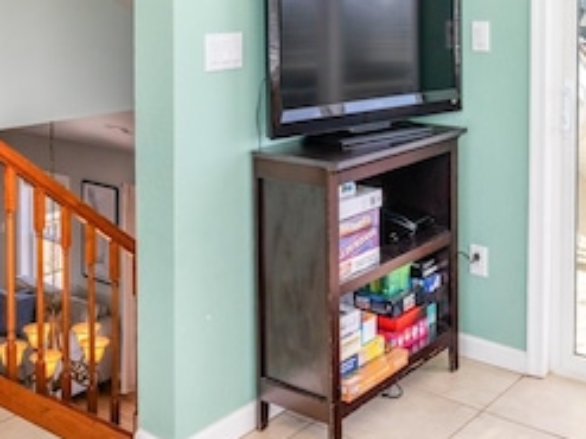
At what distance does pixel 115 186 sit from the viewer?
7638mm

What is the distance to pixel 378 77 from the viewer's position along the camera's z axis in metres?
3.07

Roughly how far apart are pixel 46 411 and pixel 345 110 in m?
1.45

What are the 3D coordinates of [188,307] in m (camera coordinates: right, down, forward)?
(-0.31, 0.26, 2.81)

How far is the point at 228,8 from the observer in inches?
108

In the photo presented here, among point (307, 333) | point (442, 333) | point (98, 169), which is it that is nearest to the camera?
point (307, 333)

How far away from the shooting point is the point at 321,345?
2.86m

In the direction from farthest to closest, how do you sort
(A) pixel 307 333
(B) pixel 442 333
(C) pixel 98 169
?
(C) pixel 98 169 > (B) pixel 442 333 > (A) pixel 307 333

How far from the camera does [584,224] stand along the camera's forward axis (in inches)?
130

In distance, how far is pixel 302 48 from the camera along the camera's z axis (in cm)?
282

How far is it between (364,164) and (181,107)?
0.59 meters

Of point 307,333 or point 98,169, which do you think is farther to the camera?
point 98,169

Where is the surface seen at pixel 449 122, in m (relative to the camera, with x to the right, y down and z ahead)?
(0.60, -0.38, 3.46)

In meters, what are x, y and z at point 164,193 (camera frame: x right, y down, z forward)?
(-0.38, -0.08, 2.72)

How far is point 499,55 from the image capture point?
3.27 metres

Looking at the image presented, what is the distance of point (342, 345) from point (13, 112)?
2.61 meters

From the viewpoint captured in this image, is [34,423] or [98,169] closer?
[34,423]

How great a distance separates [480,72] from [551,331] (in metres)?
1.00

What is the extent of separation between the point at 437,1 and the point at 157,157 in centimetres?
119

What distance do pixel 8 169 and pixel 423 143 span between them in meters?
1.58

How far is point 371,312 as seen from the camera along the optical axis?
10.4 feet

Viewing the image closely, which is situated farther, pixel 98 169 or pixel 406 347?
pixel 98 169

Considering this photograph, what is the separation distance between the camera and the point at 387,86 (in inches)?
122
